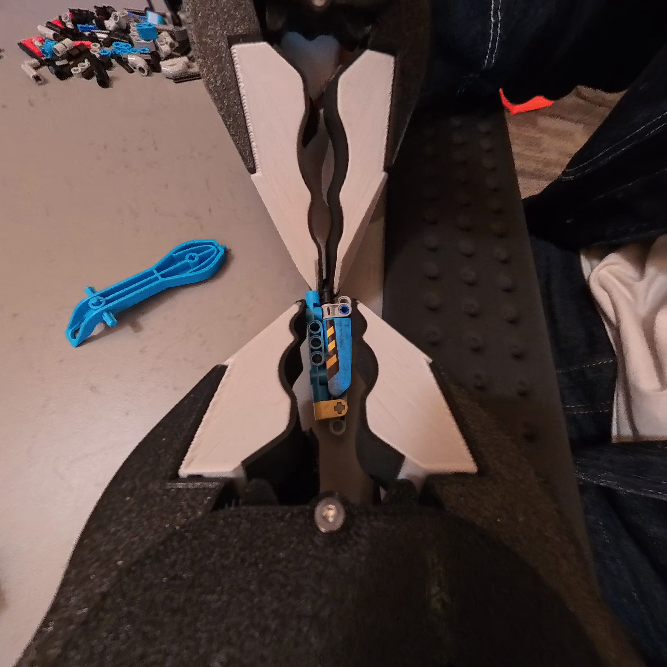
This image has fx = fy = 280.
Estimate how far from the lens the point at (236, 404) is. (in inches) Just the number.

3.1

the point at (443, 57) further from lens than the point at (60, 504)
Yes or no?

Yes

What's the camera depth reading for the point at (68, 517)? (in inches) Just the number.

5.0

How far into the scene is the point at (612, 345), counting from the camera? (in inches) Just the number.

9.4

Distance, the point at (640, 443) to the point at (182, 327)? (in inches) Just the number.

10.7

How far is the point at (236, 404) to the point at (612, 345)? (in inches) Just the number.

12.3

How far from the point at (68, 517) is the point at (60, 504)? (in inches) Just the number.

0.3

